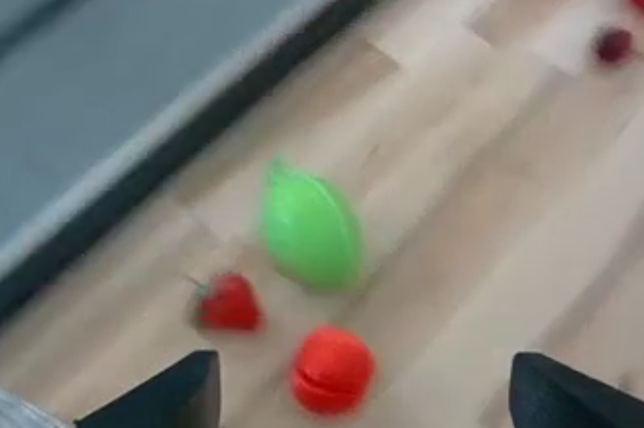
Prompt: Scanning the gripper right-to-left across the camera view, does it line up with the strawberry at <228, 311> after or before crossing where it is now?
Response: After

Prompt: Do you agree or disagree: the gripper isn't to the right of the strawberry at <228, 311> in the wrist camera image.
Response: Disagree

